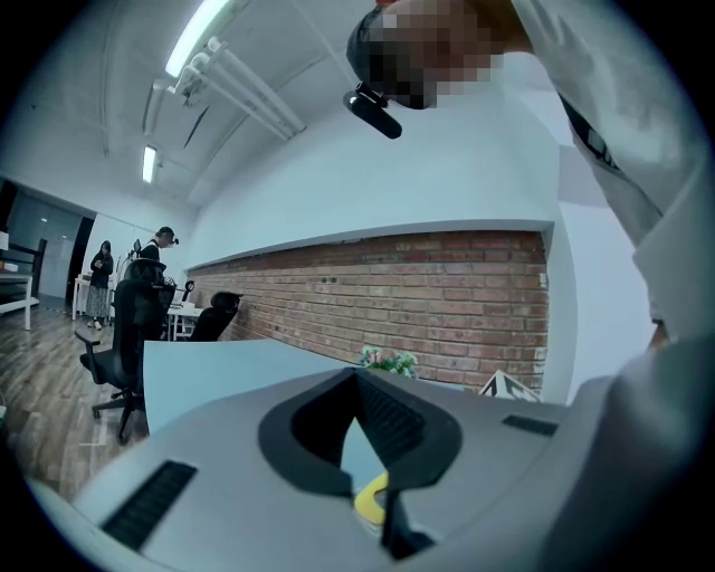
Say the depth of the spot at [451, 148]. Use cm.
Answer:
63.6
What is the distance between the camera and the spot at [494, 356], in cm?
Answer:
54.9
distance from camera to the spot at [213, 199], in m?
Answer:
2.492
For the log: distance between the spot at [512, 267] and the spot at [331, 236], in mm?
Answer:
892
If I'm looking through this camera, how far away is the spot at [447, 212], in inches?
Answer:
24.1
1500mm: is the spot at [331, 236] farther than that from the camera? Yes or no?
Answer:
No
